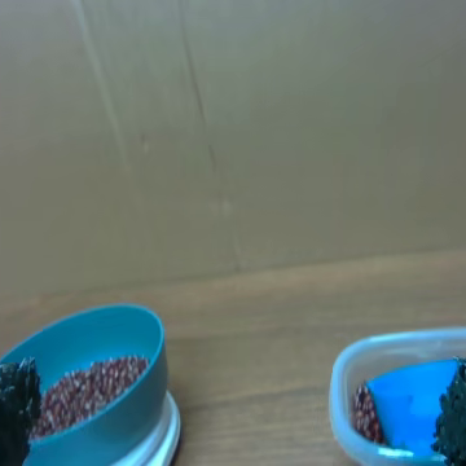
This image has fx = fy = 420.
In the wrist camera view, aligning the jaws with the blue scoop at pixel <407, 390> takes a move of 5 inches right and 6 inches down.
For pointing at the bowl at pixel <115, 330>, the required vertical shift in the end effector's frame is down.
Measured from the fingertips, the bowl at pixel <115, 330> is 14 inches away.
